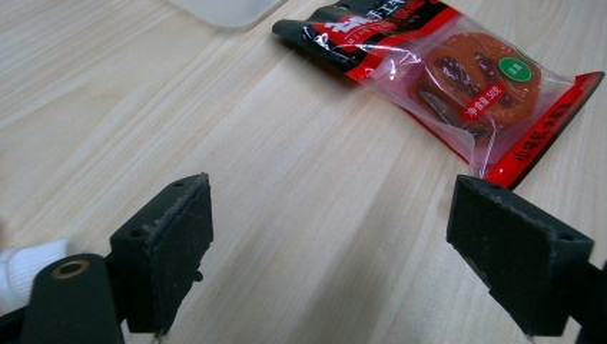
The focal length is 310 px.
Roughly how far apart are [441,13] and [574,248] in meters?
0.17

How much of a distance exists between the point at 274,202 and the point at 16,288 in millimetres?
91

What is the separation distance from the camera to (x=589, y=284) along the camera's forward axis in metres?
0.06

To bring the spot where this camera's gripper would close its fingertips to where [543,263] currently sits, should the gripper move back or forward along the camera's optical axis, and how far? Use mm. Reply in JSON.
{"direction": "back", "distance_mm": 50}

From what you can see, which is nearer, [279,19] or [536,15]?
[279,19]

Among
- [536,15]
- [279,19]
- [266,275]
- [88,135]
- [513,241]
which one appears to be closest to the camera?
[513,241]

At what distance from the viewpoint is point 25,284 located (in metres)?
0.10

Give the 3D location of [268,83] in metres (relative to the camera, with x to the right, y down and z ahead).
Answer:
(-0.019, -0.048, 0.169)

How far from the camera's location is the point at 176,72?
0.17m

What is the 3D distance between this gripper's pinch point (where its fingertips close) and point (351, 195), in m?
0.03

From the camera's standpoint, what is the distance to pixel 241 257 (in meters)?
0.12

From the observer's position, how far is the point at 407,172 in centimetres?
15.0

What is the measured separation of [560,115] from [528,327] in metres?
0.13

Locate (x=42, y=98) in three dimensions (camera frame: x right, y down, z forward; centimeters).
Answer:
(-12.7, -3.6, 15.0)

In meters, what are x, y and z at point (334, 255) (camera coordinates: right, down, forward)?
(0.013, 0.034, 0.128)

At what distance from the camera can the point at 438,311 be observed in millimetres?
121

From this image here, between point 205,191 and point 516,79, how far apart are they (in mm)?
167

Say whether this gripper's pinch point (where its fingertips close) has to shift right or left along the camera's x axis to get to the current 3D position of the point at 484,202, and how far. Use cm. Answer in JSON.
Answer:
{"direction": "right", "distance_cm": 3.7}

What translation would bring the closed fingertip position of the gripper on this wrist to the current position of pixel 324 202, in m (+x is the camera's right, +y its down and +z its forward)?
(0.000, 0.006, 0.025)

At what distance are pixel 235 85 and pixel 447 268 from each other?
135mm

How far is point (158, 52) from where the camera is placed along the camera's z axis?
0.17 metres

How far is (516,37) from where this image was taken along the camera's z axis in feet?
0.69

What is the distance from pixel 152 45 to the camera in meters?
0.17

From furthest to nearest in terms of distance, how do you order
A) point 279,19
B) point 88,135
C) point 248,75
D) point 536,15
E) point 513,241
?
point 536,15
point 279,19
point 248,75
point 88,135
point 513,241

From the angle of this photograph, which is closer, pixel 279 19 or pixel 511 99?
pixel 511 99

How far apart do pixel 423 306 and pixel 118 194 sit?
0.13 m
